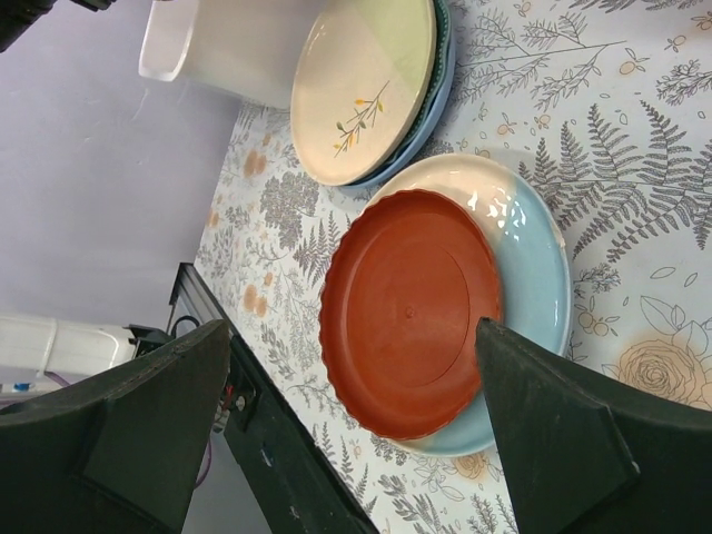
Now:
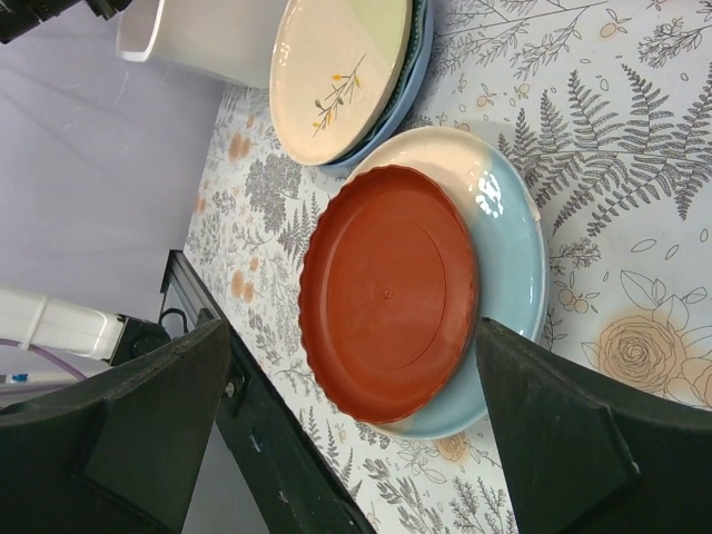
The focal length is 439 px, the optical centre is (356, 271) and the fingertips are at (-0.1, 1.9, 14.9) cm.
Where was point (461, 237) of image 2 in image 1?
[485, 260]
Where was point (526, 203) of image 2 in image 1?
[551, 229]
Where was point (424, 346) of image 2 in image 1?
[447, 364]
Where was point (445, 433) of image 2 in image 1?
[466, 451]
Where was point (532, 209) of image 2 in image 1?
[556, 236]
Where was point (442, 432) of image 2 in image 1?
[463, 450]
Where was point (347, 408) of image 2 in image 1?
[367, 424]
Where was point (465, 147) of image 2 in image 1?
[490, 174]
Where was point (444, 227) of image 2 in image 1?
[468, 250]
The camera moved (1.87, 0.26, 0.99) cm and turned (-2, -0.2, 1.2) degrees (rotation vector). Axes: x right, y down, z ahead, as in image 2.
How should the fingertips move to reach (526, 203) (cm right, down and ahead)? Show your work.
Match in image 1: (551, 229)
Lens distortion: small
With the camera's turn undone = (551, 229) rotated by (2, 0.2, -1.2) degrees = (553, 209)
Parallax in x = 553 - 526 = 27 px
Pixels from centre = 553 - 356 = 197 px
Depth = (focal length × move right - pixels from centre × move ahead) / parallax = (439 × 1.87 - 197 × 0.99) / 27 = (820.93 - 195.03) / 27 = 625.9 / 27 = 23.2 cm
Right of the camera ≈ 9.1 cm
Down from the camera ≈ -3.7 cm
Offset = (right, down, depth) - fingertips = (9.1, -3.7, 23.2) - (-0.1, 1.9, 14.9) = (9.2, -5.6, 8.3) cm
Between the fingers? no
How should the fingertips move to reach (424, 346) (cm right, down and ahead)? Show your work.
Match in image 1: (447, 364)
Lens distortion: small
With the camera's turn undone = (447, 364) rotated by (2, 0.2, -1.2) degrees = (450, 346)
Parallax in x = 450 - 424 = 26 px
Pixels from centre = 450 - 356 = 94 px
Depth = (focal length × move right - pixels from centre × move ahead) / parallax = (439 × 1.87 - 94 × 0.99) / 26 = (820.93 - 93.06) / 26 = 727.87 / 26 = 28.0 cm
Right of the camera = (x - centre x) × depth / focal length = (424 - 356) × 28.0 / 439 = 4.3 cm
Down from the camera = (y - centre y) × depth / focal length = (346 - 271) × 28.0 / 439 = 4.8 cm
Offset = (right, down, depth) - fingertips = (4.3, 4.8, 28.0) - (-0.1, 1.9, 14.9) = (4.4, 2.9, 13.1) cm
Between the fingers? no
